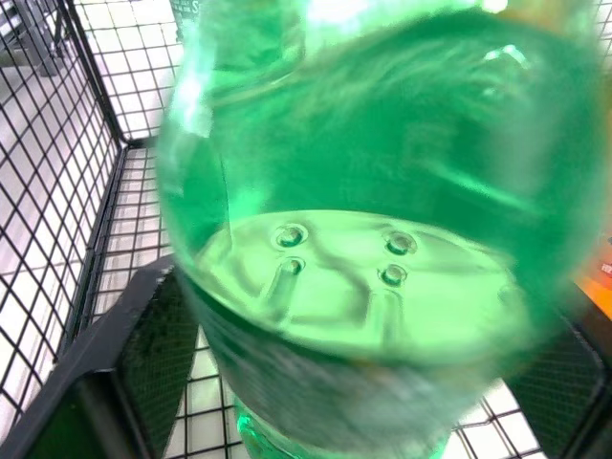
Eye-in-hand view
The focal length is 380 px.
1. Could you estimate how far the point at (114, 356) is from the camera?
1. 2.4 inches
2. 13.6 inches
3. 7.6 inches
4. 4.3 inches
1
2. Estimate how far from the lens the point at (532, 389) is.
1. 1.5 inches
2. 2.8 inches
2
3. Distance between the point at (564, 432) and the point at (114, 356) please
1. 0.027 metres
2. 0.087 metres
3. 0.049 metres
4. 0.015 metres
2
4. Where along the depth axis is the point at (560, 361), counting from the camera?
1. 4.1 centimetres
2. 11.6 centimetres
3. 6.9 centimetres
3
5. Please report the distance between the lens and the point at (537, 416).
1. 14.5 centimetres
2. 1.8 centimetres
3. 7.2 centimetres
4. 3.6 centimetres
3
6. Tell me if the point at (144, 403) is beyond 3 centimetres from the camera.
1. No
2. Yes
2
